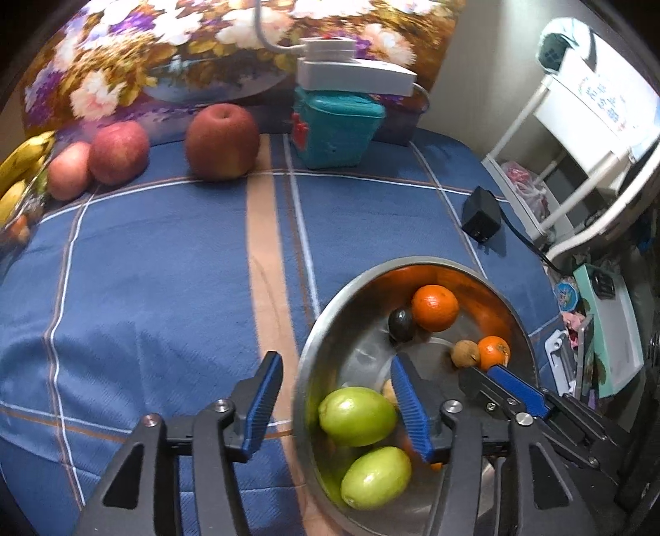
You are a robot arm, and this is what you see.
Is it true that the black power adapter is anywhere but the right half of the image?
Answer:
No.
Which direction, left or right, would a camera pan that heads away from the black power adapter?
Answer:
Left.
